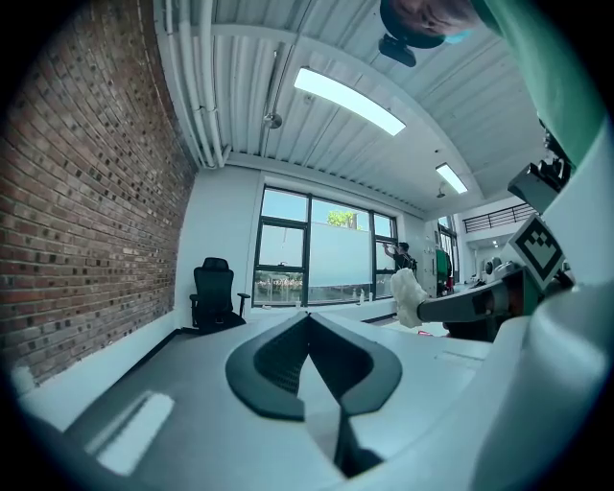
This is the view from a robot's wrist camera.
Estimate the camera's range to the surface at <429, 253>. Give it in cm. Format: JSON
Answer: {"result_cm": 300.2}
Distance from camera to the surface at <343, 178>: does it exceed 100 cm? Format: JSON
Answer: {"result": true}
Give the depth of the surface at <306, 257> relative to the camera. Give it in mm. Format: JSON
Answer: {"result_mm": 2625}
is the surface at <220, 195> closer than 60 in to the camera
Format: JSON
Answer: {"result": false}
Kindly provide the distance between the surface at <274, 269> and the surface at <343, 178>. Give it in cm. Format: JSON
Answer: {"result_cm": 225.5}
